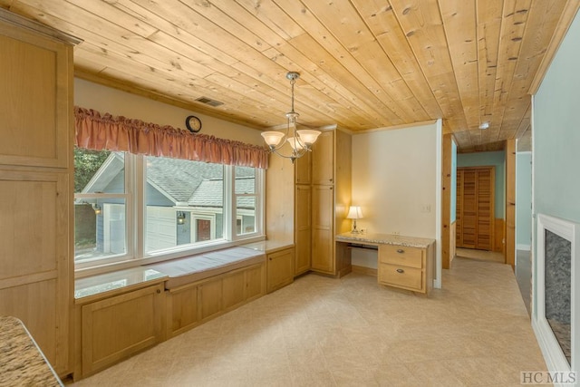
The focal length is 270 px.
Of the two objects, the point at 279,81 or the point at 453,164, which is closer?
the point at 279,81

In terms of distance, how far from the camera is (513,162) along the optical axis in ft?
16.4

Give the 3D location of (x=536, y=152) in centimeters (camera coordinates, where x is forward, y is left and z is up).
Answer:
(270, -242, 40)

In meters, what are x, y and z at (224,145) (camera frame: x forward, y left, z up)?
(3.64, 0.87, 0.64)

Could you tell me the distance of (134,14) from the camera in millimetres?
1632

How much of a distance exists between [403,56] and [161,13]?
172cm

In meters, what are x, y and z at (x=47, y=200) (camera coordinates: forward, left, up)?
(1.82, 1.61, -0.05)

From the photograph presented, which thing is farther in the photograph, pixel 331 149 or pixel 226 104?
pixel 331 149

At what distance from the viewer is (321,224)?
4391 millimetres

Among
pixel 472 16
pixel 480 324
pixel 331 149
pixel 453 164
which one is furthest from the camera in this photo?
pixel 453 164

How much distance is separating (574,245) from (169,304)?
297 centimetres

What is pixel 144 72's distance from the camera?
245cm

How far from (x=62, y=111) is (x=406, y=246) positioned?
12.2 feet

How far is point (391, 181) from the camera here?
4.38m

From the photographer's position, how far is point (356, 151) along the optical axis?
4691 millimetres

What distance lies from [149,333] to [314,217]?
109 inches

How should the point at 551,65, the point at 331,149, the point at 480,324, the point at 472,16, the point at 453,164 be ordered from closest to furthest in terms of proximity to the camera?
the point at 472,16 → the point at 551,65 → the point at 480,324 → the point at 331,149 → the point at 453,164

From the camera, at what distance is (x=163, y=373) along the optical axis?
208cm

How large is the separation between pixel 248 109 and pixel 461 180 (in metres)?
5.85

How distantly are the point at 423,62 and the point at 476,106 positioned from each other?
5.32 feet

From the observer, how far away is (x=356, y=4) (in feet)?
5.09

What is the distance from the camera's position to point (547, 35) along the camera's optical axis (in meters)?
1.85

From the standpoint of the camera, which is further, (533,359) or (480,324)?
(480,324)
